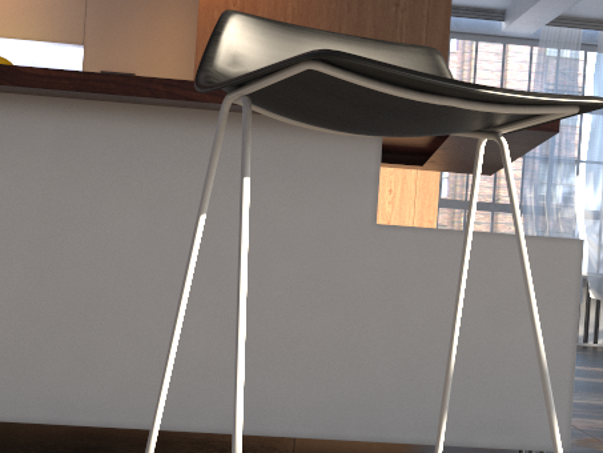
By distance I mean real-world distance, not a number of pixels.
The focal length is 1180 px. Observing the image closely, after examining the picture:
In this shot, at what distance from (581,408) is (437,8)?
6.46 feet

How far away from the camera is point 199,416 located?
297 cm

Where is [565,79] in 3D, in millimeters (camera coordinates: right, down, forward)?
(3218, -1806, 14281)

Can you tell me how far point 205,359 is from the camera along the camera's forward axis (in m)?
2.98

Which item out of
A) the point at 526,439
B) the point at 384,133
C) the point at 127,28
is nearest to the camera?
the point at 384,133

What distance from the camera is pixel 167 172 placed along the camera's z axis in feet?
9.85

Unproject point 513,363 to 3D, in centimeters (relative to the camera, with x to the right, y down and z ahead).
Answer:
(54, 35, 297)

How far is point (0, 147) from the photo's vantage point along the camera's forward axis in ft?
9.87

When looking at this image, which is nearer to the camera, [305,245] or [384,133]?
[384,133]

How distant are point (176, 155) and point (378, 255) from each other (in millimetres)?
560

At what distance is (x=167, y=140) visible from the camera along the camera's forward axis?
118 inches

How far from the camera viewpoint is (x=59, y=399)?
298 centimetres

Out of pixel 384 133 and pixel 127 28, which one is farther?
pixel 127 28

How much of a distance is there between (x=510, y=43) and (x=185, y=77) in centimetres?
944

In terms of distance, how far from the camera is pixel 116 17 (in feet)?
18.7

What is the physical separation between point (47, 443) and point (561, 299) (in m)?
1.50

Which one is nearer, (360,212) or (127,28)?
(360,212)

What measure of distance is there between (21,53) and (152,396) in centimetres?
336

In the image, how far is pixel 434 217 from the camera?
5.09 metres

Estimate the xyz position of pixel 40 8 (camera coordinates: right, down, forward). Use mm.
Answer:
(-1195, -1001, 5717)

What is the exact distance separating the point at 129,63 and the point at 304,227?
9.60ft

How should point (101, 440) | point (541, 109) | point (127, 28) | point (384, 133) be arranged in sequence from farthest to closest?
point (127, 28) > point (101, 440) > point (384, 133) > point (541, 109)

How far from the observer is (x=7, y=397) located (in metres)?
2.98
